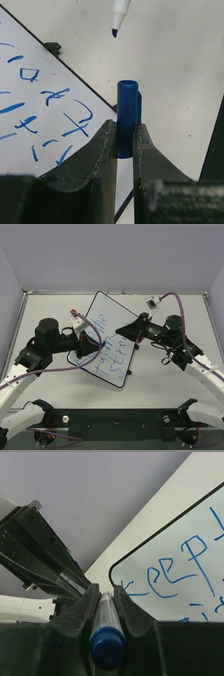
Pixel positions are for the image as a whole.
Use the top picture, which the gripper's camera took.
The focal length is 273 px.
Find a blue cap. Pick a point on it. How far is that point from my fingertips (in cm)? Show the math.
Where the fingertips would meet: pixel (125, 128), depth ~ 14.9 cm
Blue cap: pixel (127, 109), depth ~ 13.7 cm
Ahead = object depth - fingertip depth = 13.7 - 14.9 = -1.2 cm
Right of the fingertips ~ 0.1 cm
Down from the fingertips ~ -1.1 cm
Straight-line distance = sqrt(ahead**2 + right**2 + down**2) = sqrt((-1.2)**2 + 0.1**2 + (-1.1)**2) = 1.6 cm
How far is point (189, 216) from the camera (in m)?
0.03
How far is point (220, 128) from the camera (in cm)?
49.1
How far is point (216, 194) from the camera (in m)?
0.03
